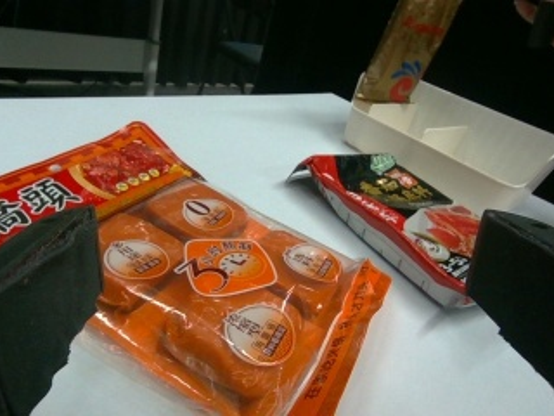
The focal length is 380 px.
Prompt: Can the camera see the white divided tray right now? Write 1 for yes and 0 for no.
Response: 1

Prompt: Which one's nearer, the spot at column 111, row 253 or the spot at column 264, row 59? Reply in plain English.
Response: Looks like the spot at column 111, row 253.

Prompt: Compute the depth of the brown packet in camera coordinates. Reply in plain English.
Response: Depth: 0.463 meters.

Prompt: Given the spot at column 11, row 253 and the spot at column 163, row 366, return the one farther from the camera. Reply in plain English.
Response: It would be the spot at column 163, row 366.

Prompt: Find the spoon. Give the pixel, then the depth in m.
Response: I can't see the spoon here.

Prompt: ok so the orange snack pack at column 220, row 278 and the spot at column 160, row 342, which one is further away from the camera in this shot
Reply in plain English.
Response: I think the orange snack pack at column 220, row 278.

